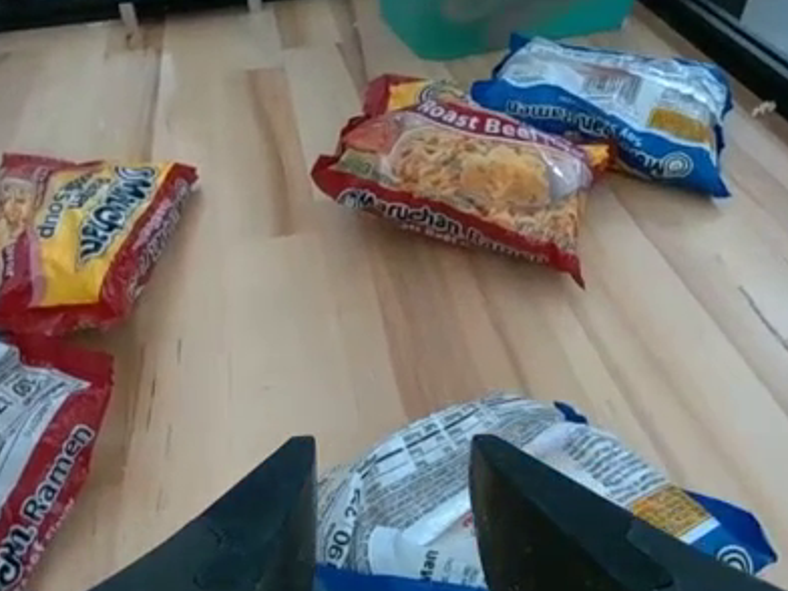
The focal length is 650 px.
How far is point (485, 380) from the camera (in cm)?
26.8
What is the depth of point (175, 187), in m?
0.34
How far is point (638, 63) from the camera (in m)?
0.37
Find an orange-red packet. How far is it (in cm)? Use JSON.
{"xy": [43, 274], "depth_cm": 27.4}
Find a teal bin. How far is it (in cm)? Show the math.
Position in the image: (453, 19)
Opposite edges: (386, 21), (622, 21)
Apparent size = 622 - 386 = 236 px
Physical size ≈ 18.2 cm
Depth = focal length · physical size / apparent size = 650 · 18.2 / 236 = 50.1 cm
